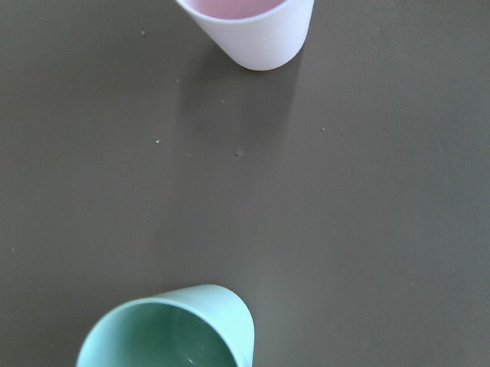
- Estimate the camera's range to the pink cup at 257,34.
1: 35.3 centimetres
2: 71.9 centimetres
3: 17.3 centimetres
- 3
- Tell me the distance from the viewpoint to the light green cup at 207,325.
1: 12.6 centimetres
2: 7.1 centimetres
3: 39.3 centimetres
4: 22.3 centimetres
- 4
